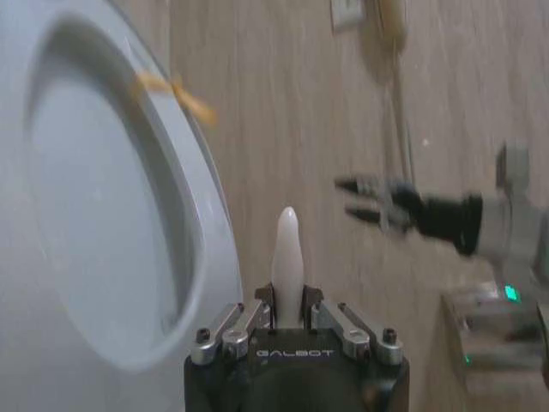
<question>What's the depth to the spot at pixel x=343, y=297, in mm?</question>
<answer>Approximately 652 mm.</answer>
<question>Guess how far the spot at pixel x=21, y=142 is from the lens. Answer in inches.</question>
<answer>Approximately 7.7 in.</answer>
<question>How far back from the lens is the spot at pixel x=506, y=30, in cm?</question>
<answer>Approximately 59.3 cm.</answer>
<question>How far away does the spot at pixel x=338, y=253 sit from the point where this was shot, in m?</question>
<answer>Approximately 0.664 m.</answer>
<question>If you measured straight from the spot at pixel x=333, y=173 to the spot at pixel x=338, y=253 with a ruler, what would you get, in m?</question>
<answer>Approximately 0.148 m.</answer>
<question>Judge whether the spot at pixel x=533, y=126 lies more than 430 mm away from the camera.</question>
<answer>Yes.</answer>
